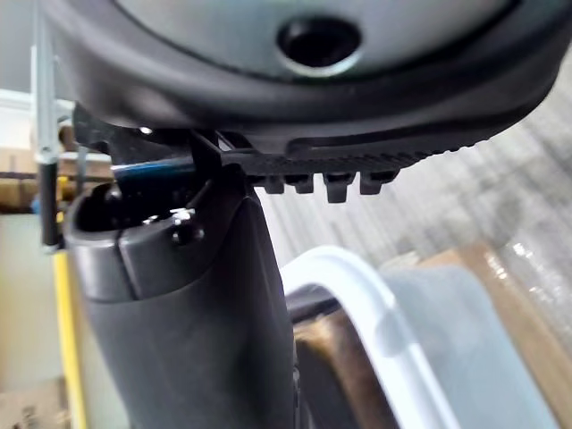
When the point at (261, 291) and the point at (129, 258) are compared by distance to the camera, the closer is the point at (129, 258).
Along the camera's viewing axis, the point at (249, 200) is 6.7 cm out.
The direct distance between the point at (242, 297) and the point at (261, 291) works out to 0.7 cm.
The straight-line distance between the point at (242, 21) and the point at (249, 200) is 3.7 cm.
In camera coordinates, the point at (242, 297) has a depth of 6.0 cm.
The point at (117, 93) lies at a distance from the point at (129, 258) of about 3.1 cm.
